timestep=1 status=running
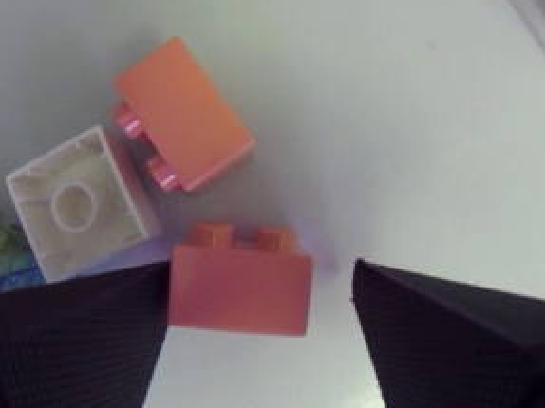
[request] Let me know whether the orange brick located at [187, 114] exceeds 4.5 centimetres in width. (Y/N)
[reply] N
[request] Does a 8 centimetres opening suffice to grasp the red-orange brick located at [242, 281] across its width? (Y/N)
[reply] Y
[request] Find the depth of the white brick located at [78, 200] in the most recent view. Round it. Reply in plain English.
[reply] Somewhere near 10 centimetres.
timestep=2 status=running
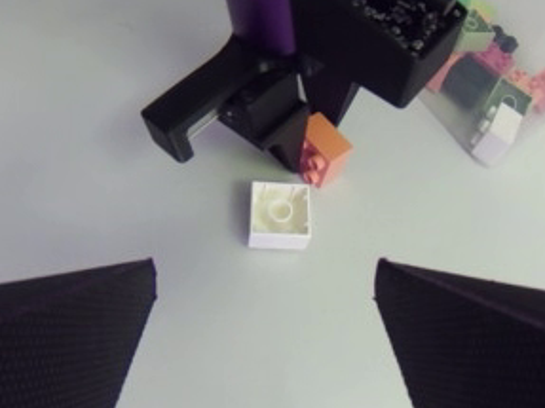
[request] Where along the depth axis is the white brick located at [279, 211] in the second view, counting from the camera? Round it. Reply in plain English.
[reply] 24 centimetres.
